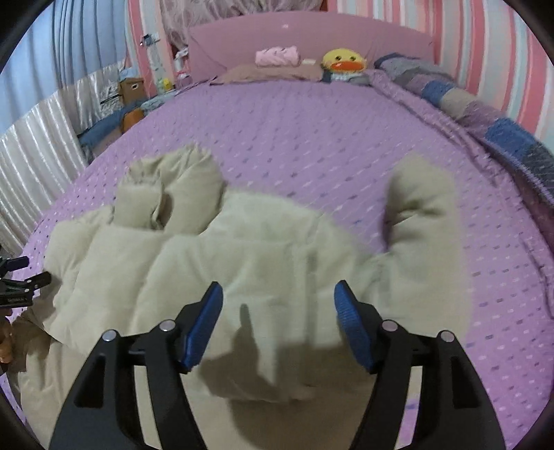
- Could you estimate how far the purple diamond-dotted bedspread at [311, 131] is from the camera (m)? Number only.
= 0.521
- Could you estimate how far point [441, 230] is from the camera (m)? Number only.
= 0.127
- Could you estimate how far point [452, 150] is from the camera (m)? Number only.
= 0.464
- Could you estimate how far point [381, 323] is from the camera (m)? Number only.
= 0.073
